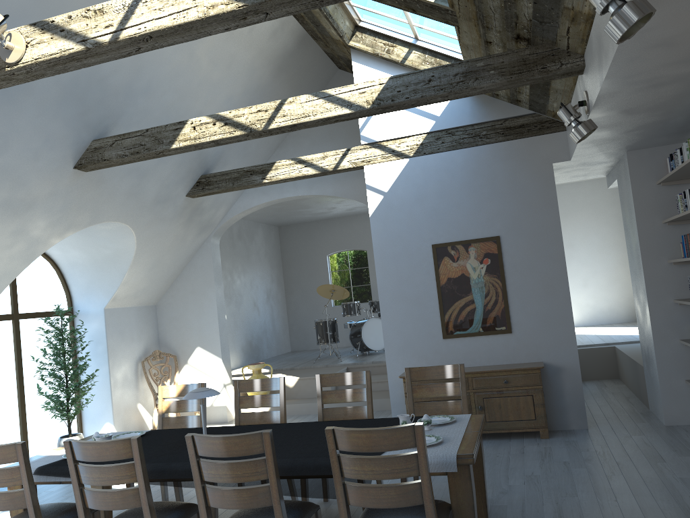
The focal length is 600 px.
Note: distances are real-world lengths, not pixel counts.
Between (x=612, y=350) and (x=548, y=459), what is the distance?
13.5 ft

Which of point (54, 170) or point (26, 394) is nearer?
point (54, 170)

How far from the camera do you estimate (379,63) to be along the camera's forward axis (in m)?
6.87

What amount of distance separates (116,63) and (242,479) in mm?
3870

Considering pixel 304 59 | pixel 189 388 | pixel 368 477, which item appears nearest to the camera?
pixel 368 477

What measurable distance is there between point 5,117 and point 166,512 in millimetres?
3306

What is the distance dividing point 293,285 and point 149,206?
707 centimetres

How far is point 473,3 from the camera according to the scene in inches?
170

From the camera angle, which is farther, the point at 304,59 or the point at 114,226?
the point at 304,59

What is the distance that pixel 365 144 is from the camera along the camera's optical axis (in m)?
6.91

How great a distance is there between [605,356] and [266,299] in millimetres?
6961

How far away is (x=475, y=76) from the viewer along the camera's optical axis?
182 inches

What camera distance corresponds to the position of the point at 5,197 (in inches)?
208

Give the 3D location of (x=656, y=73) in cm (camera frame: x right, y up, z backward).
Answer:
(193, 115, -370)

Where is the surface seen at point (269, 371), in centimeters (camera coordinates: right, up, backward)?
(-131, -196, -1044)

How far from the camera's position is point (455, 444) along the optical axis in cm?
326

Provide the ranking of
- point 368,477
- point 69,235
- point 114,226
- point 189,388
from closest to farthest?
point 368,477, point 189,388, point 69,235, point 114,226

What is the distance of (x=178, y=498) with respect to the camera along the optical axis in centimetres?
462

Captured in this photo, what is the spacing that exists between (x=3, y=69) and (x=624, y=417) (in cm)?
645

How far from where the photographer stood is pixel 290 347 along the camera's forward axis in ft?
45.7

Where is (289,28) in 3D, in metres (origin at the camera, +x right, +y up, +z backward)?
(-0.63, 2.61, -6.78)

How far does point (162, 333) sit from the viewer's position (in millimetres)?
9023
